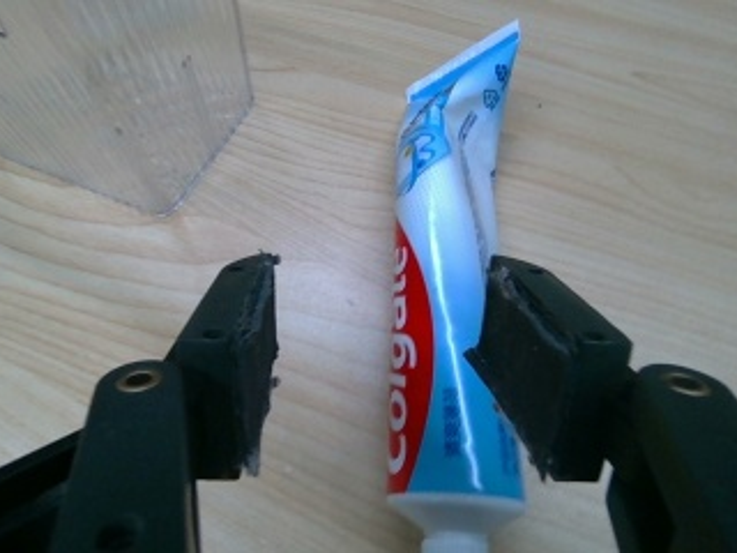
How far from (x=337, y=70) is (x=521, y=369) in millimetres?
204

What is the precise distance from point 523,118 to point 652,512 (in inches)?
7.85

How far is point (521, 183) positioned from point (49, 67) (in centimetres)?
17.6

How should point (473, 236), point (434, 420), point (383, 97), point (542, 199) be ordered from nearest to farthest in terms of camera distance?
1. point (434, 420)
2. point (473, 236)
3. point (542, 199)
4. point (383, 97)

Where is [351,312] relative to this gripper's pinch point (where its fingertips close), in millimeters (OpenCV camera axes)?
(-9, 7, 74)

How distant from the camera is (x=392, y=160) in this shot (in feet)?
0.724

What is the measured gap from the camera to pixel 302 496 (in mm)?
157

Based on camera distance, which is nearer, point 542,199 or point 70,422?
point 70,422

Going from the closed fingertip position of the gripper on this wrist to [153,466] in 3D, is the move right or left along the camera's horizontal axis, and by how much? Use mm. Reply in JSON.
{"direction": "left", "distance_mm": 26}

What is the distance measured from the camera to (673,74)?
24.5 centimetres

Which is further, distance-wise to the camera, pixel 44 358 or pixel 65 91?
pixel 44 358

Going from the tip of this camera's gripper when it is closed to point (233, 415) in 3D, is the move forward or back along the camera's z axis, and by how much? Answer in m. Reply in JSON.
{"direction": "back", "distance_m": 0.038}

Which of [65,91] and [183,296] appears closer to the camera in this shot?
[65,91]

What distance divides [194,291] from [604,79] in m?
0.212

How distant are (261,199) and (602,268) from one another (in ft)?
0.454

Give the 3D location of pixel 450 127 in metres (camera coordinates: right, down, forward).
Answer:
(0.030, -0.055, 0.185)

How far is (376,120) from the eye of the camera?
0.232m

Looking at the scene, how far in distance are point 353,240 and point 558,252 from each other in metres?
0.080

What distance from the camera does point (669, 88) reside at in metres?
0.241

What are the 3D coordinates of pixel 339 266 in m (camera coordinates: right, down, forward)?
(-0.011, -0.004, 0.196)

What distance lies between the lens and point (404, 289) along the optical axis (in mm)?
156

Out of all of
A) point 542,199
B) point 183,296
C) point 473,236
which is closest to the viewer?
point 473,236

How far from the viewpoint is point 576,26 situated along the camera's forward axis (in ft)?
0.863

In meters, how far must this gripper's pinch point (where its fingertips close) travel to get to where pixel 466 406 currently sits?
0.041

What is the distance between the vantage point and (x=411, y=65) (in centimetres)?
25.0

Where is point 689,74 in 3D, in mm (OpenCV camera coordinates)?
(152, -96, 245)

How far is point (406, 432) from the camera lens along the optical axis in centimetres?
13.5
